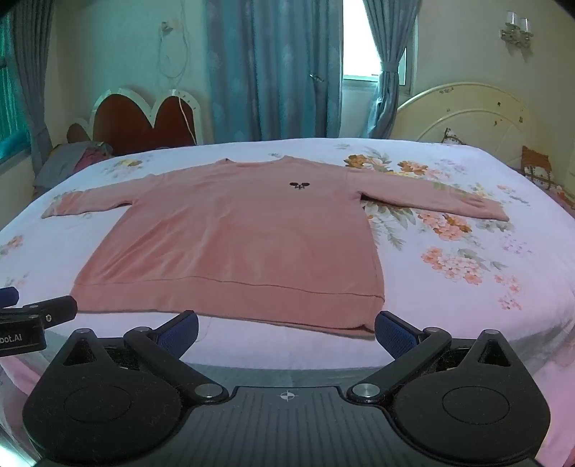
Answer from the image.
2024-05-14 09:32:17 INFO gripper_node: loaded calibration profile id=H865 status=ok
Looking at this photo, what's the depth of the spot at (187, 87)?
Around 1.56 meters
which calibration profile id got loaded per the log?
H865
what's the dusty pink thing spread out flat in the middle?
It's a long-sleeved top.
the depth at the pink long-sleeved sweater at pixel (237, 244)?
Around 0.41 meters
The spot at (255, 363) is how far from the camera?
Around 0.26 meters
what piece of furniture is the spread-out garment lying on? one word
bed
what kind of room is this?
a bedroom
